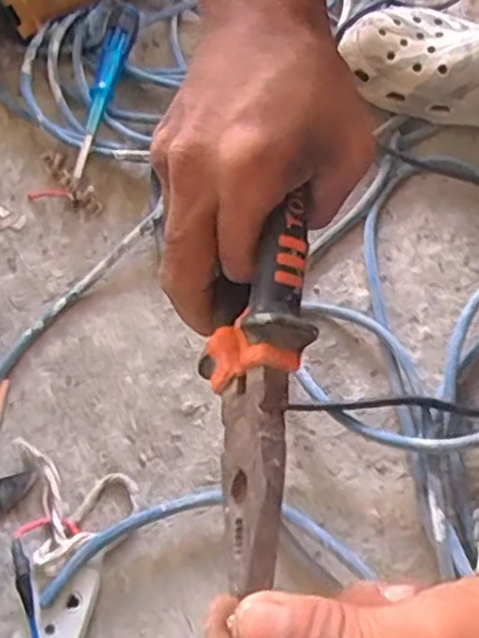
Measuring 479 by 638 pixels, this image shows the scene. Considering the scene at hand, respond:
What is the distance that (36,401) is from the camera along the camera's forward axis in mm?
538

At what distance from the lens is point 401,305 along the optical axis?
54.7 cm

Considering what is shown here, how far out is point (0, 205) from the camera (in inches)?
23.38

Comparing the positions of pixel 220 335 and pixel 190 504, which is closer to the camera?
pixel 220 335

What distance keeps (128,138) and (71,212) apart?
79 mm

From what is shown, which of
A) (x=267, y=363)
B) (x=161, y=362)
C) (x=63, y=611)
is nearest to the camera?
(x=267, y=363)

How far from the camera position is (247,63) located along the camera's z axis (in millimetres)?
257

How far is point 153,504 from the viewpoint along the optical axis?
51.6 centimetres

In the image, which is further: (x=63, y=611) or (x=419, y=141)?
(x=419, y=141)

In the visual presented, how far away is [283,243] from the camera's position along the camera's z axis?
10.34 inches

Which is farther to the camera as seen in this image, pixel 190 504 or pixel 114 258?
pixel 114 258

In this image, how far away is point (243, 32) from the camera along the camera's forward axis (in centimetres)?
26.2

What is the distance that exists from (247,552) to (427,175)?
42.3 centimetres

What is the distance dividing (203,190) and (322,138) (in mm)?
50

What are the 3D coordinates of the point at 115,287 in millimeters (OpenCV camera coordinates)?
(-100, -28, 568)

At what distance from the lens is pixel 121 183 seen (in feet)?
1.97

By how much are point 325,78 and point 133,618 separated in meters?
0.38

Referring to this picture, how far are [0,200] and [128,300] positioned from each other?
14.8cm

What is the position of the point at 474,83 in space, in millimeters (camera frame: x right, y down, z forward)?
(193, -193, 545)

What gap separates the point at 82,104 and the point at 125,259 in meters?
0.17

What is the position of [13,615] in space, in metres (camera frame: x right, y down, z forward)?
(-0.142, 0.180, 0.492)

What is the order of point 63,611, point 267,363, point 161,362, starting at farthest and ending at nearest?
point 161,362, point 63,611, point 267,363

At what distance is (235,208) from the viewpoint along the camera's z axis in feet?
0.84
